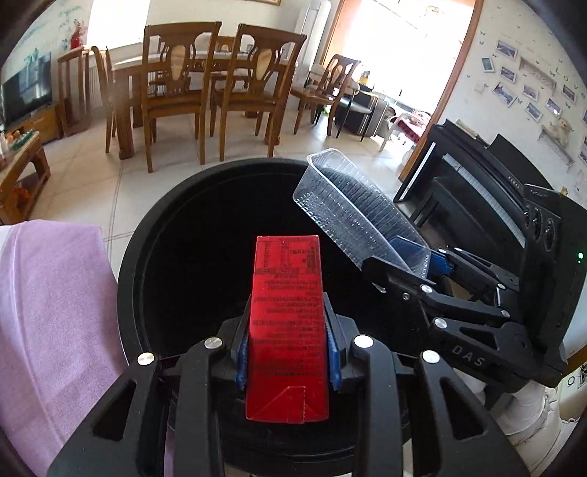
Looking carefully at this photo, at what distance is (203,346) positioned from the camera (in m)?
0.073

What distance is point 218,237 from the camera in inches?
8.70

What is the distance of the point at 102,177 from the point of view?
3.761ft

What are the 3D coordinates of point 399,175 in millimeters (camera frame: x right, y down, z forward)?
(1171, -729, 2119)

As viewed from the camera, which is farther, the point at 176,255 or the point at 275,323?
the point at 176,255

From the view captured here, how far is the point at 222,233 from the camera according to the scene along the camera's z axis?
0.222m

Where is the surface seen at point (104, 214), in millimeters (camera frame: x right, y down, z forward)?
(-1060, -172, 975)

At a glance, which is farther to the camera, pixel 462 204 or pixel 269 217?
pixel 462 204

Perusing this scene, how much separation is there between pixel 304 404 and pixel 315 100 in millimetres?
2447

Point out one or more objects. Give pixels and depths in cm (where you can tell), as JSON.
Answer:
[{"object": "black piano", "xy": [488, 190]}, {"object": "red carton", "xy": [288, 323], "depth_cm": 9.1}, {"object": "tray", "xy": [352, 209]}, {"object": "purple cloth", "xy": [51, 301]}, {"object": "round black trash bin", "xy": [154, 227], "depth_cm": 14.4}]

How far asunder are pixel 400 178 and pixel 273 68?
166.0 cm

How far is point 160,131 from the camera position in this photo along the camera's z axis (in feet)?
5.465

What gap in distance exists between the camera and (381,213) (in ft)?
0.720

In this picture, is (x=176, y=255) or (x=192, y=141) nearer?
(x=176, y=255)

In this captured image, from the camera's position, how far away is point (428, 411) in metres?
0.043

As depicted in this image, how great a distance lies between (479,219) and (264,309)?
145.7 cm

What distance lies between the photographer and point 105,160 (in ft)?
4.175

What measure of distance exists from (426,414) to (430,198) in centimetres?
146.6
